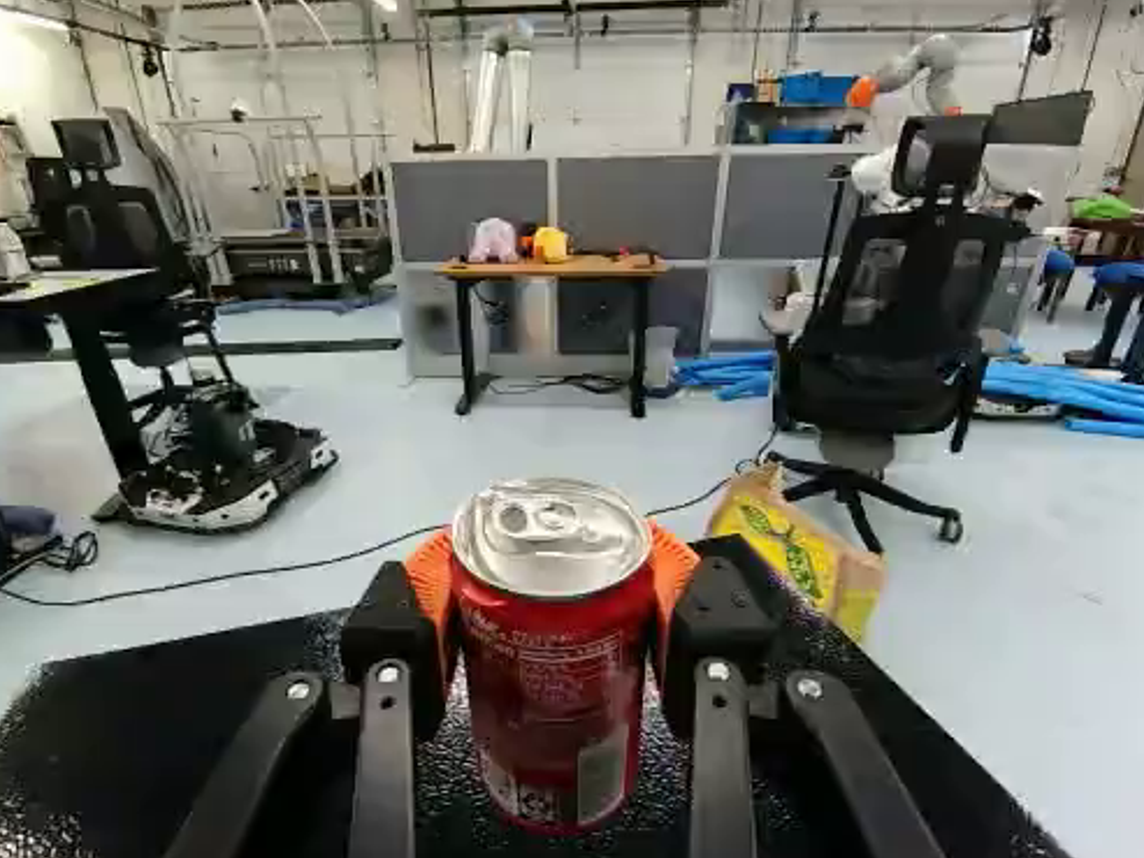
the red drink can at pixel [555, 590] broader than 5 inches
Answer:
no
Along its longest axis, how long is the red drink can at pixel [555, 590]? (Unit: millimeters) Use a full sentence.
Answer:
The maximum extent of the red drink can at pixel [555, 590] is roughly 114 millimeters.
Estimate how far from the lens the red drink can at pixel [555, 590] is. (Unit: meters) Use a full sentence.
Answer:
The camera is separated from the red drink can at pixel [555, 590] by 0.134 meters.
